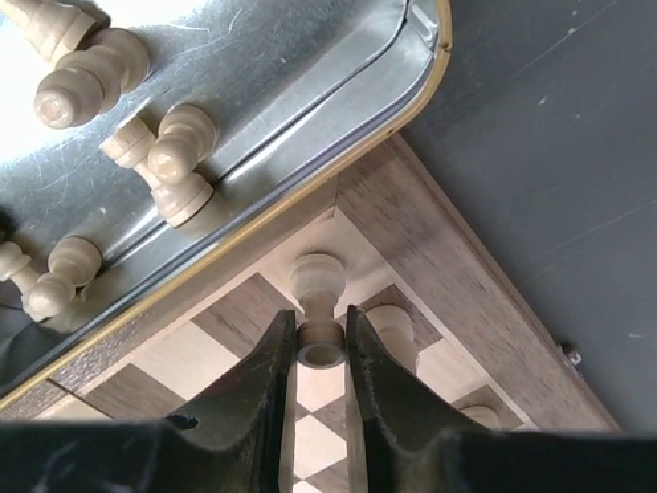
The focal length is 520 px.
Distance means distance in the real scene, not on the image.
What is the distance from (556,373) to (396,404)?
5.27 inches

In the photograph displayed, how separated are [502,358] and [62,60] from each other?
6.37 inches

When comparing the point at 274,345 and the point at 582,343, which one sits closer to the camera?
the point at 274,345

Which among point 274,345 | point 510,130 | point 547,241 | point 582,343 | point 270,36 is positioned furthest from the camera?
point 582,343

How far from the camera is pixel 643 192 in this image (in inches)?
6.91

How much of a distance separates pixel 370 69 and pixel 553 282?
0.111 metres

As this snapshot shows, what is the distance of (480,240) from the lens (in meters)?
0.185

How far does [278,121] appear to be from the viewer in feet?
0.506

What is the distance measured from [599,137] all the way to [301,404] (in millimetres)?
139

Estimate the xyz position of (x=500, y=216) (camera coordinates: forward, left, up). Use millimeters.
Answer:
(180, -60, 10)

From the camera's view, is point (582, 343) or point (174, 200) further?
point (582, 343)

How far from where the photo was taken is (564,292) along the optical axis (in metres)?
0.199

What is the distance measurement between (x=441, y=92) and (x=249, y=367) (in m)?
0.102

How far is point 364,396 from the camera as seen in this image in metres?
0.084

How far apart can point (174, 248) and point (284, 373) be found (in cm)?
6.3

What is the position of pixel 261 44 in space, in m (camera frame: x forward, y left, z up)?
(0.142, 0.018, 0.055)

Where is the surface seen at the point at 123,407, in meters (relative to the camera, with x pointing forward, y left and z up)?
(0.193, 0.076, -0.060)

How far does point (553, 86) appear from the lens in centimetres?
15.5

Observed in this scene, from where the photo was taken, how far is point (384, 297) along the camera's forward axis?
16.7cm

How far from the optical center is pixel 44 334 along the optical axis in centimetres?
16.5

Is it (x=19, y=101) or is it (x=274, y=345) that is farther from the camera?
(x=19, y=101)

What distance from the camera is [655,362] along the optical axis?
222 mm

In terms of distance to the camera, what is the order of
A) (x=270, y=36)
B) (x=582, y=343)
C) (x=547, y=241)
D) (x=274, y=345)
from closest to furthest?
(x=274, y=345)
(x=270, y=36)
(x=547, y=241)
(x=582, y=343)
